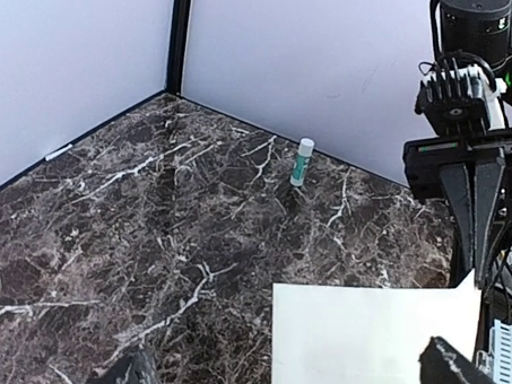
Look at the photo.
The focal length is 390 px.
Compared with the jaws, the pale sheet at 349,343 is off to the right.
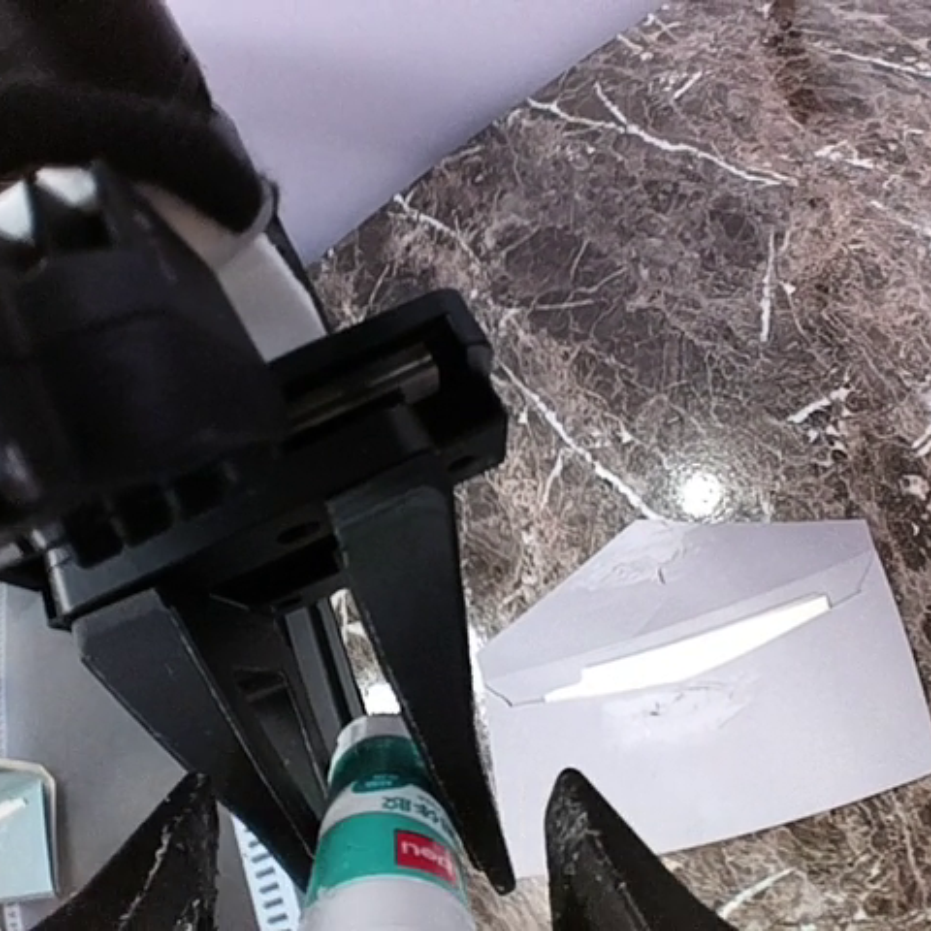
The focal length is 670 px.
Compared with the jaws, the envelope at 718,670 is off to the right.
